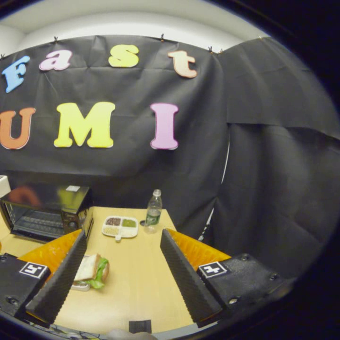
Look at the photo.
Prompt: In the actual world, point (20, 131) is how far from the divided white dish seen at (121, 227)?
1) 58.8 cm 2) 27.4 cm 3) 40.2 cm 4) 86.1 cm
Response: 4)

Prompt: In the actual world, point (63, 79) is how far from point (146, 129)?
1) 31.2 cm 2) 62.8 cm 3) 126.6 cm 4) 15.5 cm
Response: 2)

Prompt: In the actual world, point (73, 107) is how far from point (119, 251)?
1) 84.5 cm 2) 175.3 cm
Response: 1)

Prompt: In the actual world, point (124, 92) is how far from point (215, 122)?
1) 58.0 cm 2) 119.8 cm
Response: 1)

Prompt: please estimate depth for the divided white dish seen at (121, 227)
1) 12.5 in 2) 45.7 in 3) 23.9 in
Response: 3)

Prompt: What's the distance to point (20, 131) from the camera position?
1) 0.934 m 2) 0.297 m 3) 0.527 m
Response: 3)

